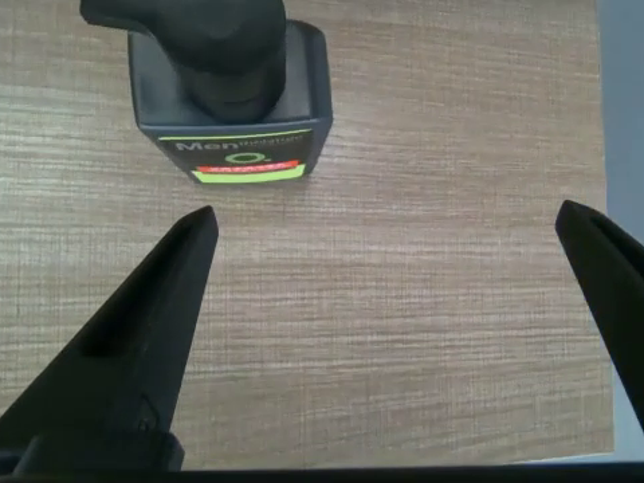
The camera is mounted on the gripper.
**Question:** For this photo, is the bottle at (230, 87) or point (43, 220) closer to the camera?
[a] point (43, 220)
[b] the bottle at (230, 87)
**Answer:** [b]

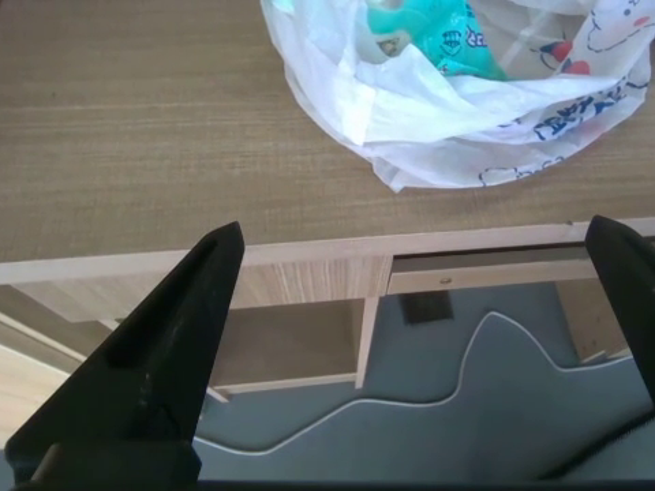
**Question:** For this photo, is point (92, 172) or the bag at (482, 101) closer to the camera?
[a] the bag at (482, 101)
[b] point (92, 172)
**Answer:** [a]

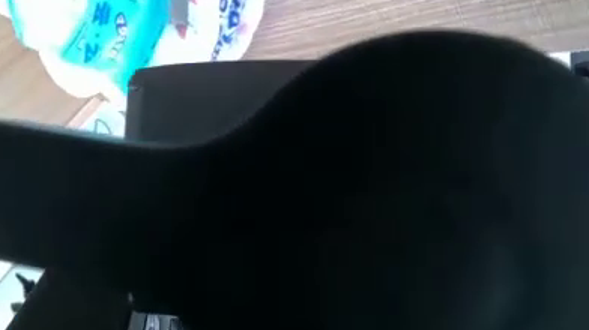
**Question:** For this photo, is point (431, 5) or point (17, 84) closer to the camera?
[a] point (431, 5)
[b] point (17, 84)
**Answer:** [a]

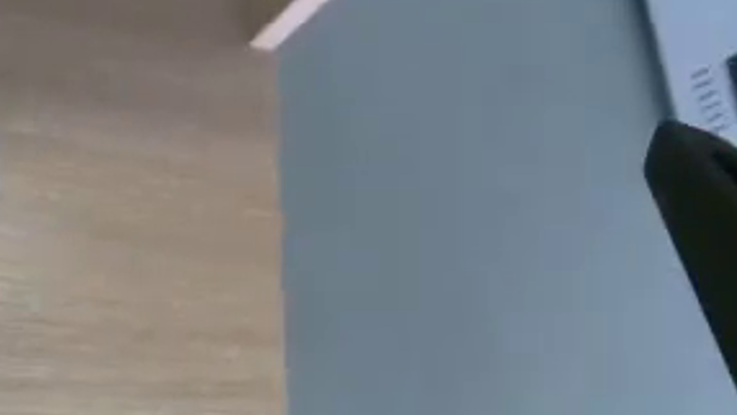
**Question:** For this photo, is point (117, 320) or point (176, 81) closer to the camera?
[a] point (176, 81)
[b] point (117, 320)
**Answer:** [b]

